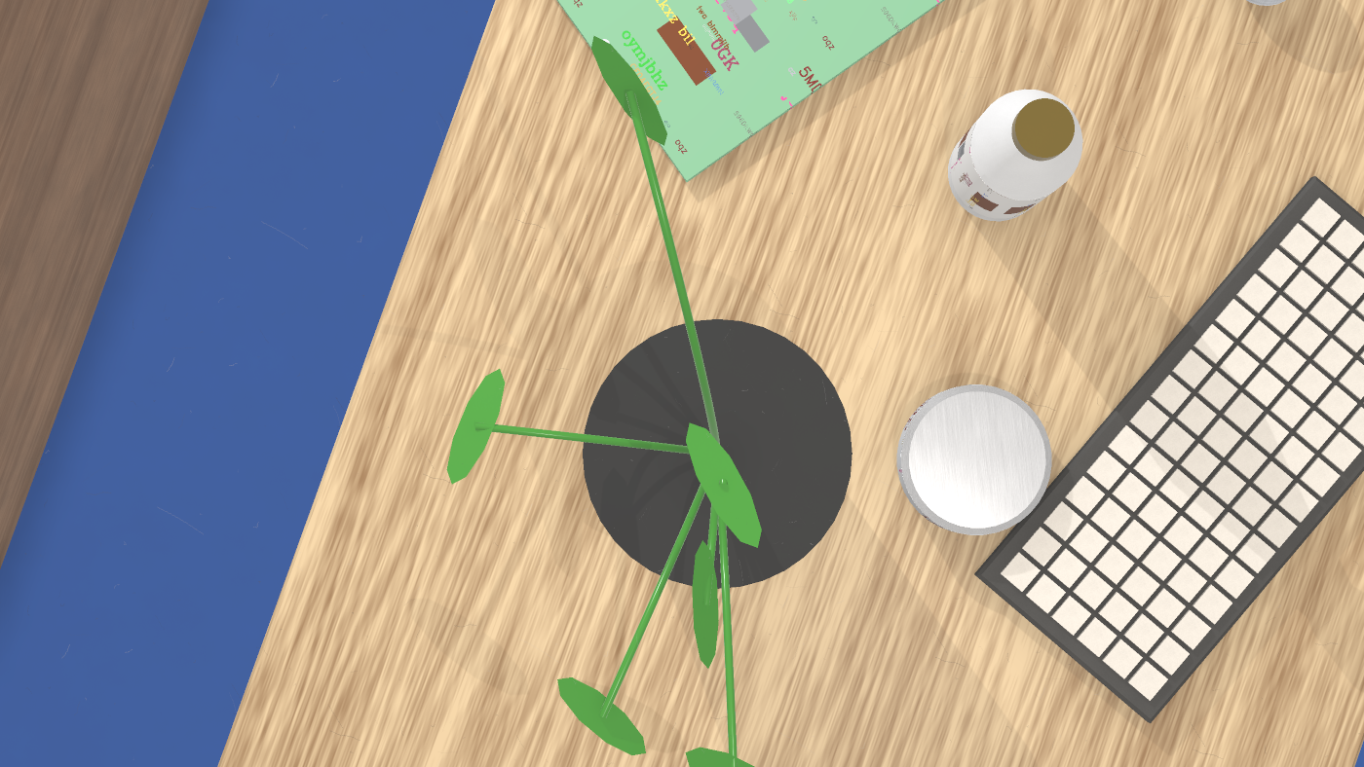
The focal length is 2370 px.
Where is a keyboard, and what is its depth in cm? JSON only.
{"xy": [1205, 465], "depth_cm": 134.7}
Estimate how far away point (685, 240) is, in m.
1.369
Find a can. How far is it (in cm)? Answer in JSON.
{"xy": [974, 459], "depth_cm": 132.9}
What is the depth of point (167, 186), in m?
2.062
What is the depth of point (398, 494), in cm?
136.3
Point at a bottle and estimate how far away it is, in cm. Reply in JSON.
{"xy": [1015, 155], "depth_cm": 121.3}
